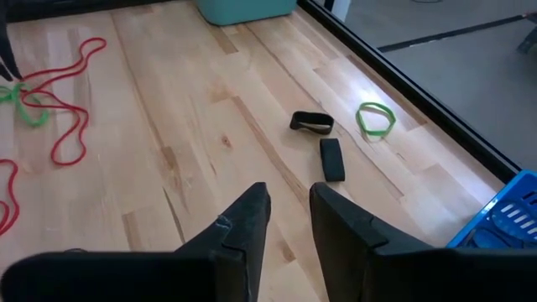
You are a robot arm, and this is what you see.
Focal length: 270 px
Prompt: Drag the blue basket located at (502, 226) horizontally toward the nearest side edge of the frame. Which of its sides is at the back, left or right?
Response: Left

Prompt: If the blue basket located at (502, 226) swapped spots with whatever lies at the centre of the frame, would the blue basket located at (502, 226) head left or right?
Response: Left

